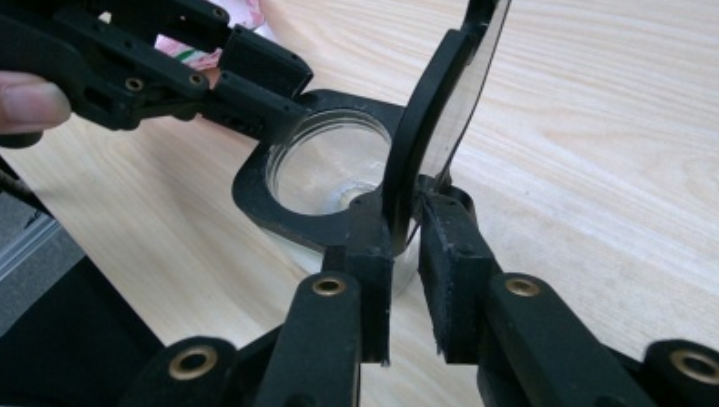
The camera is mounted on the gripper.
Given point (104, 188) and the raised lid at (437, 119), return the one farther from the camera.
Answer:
Point (104, 188)
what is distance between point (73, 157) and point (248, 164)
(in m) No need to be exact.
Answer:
0.26 meters
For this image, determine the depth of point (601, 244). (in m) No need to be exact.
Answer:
0.21 meters
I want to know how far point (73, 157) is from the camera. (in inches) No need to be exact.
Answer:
14 inches
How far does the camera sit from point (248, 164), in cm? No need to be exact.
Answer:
17 centimeters
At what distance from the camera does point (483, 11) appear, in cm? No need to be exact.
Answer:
8 centimeters
